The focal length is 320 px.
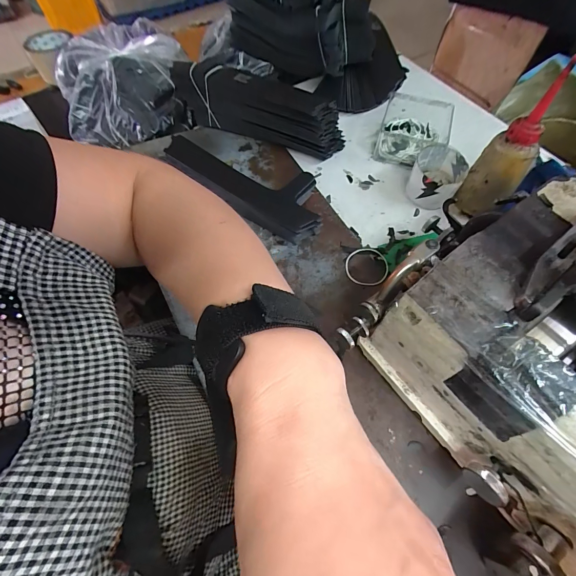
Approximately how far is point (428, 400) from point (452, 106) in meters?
0.44

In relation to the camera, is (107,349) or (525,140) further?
(525,140)

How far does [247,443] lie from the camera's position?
120 millimetres

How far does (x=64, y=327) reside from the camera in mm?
183

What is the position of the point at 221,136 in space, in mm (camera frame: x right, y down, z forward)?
(-107, -243, 519)

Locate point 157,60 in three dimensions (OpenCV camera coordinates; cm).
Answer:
(-21.9, -38.2, 54.0)

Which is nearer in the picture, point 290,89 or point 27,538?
point 27,538

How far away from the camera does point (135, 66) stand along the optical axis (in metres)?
0.51

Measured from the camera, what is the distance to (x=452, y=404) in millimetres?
280

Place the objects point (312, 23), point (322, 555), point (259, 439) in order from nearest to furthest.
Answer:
point (322, 555), point (259, 439), point (312, 23)

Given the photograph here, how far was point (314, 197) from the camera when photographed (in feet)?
1.53

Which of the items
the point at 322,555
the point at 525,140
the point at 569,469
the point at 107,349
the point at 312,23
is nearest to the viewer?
the point at 322,555

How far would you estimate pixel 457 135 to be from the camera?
52.6 cm

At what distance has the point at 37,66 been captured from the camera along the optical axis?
2.187ft

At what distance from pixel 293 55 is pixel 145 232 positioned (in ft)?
1.65

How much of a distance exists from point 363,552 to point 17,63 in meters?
1.01

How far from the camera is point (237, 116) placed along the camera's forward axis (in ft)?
1.61

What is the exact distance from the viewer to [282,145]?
1.663 feet

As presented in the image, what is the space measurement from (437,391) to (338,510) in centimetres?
22.0

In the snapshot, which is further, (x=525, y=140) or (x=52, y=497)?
(x=525, y=140)

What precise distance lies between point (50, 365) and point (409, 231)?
0.42 m

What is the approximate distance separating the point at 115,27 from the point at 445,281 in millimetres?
766

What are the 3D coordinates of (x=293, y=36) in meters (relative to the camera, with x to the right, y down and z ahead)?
(0.010, -0.425, 0.545)
